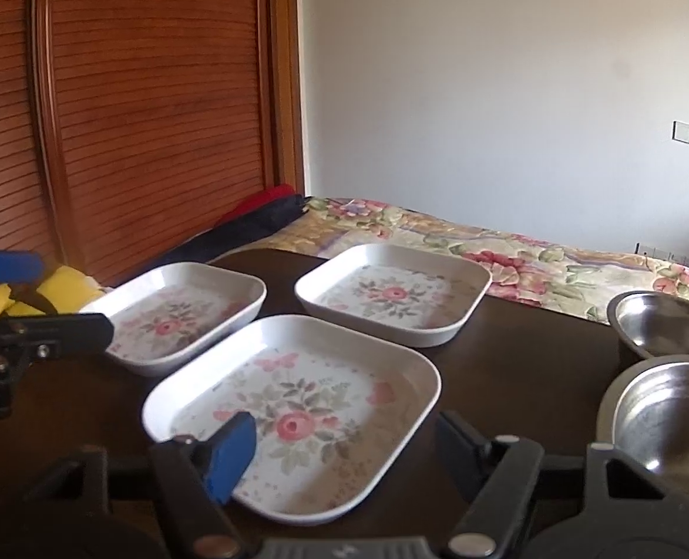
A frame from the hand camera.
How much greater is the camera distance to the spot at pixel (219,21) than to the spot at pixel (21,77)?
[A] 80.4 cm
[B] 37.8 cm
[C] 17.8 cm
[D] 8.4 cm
B
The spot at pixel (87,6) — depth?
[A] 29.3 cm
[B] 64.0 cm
B
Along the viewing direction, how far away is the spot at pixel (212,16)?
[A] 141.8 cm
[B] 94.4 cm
B
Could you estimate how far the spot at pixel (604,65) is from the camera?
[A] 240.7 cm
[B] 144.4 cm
B
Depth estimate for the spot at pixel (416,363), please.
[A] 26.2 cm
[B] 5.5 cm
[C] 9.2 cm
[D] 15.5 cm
A
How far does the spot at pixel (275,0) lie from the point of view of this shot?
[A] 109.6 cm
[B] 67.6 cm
A
